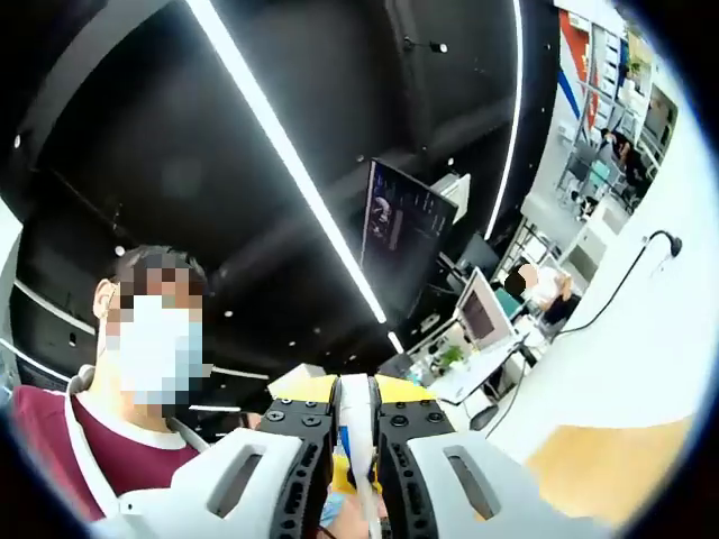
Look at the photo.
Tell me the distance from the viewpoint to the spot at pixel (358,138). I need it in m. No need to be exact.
2.67 m

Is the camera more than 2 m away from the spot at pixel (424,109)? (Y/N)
Y

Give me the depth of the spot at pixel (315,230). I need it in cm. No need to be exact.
317 cm

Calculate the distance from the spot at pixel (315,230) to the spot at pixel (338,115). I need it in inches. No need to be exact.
61 in

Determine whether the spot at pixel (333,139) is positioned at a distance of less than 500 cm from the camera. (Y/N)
Y

